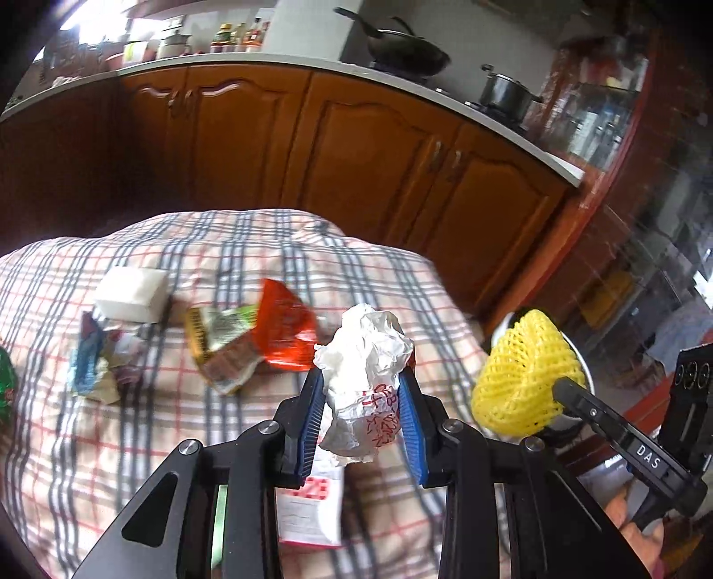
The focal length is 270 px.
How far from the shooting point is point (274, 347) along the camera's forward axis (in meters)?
0.208

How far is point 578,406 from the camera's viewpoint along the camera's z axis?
0.428 ft

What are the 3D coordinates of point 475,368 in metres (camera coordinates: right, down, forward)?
(0.134, 0.076, 0.302)

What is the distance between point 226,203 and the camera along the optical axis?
2.897 feet

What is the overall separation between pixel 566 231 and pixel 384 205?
64.7 centimetres

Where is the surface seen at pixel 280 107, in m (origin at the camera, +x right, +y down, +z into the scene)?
(-0.239, -0.586, 0.656)

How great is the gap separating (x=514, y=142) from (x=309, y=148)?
24.68 inches

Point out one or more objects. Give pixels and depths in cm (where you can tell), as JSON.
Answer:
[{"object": "white box", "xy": [132, 299], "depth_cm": 20.3}, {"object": "green-and-gold wrapper", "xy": [223, 343], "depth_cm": 20.6}, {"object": "checked cloth", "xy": [134, 446]}, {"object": "orange packet", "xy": [283, 328], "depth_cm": 21.5}, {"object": "crumpled white wrapper", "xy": [366, 379], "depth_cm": 10.4}]

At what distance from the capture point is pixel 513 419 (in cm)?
17.1

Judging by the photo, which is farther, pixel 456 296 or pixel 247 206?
pixel 456 296

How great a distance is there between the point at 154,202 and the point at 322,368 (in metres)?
1.211

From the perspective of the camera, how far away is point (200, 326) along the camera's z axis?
0.687 ft

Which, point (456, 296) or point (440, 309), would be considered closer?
point (440, 309)

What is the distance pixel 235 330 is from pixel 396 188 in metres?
0.736

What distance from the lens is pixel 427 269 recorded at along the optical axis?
1.412 ft

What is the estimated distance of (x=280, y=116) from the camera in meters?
0.676

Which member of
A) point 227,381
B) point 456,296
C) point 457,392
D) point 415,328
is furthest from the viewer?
point 456,296

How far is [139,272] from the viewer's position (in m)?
0.224
